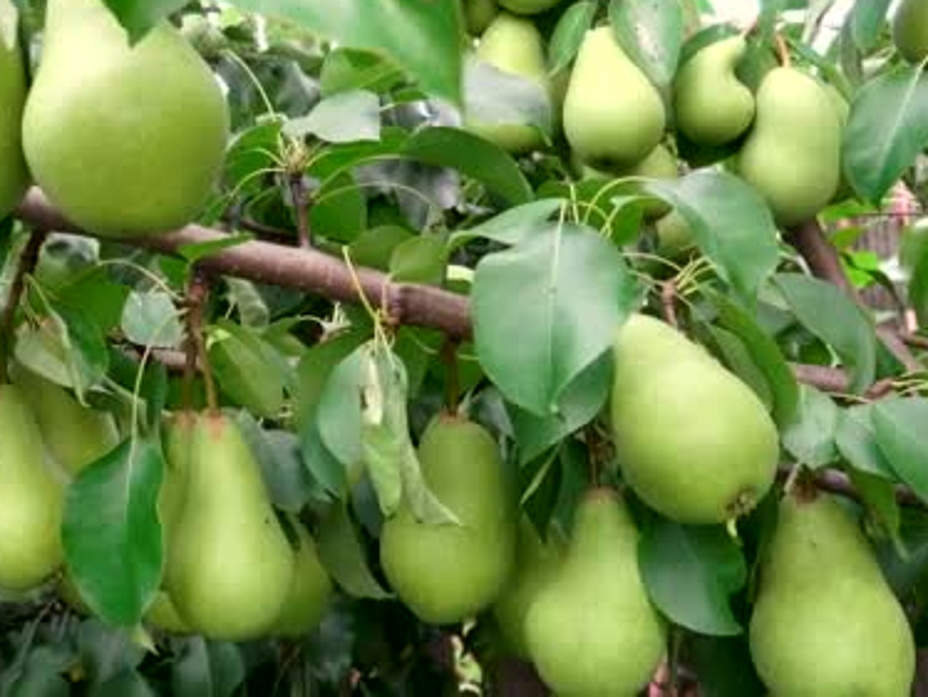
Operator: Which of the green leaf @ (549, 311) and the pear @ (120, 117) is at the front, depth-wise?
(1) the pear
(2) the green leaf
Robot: 1
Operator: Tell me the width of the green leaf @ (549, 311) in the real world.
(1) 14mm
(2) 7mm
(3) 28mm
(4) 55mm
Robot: 4
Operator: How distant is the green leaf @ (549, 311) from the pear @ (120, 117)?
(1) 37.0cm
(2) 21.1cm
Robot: 2
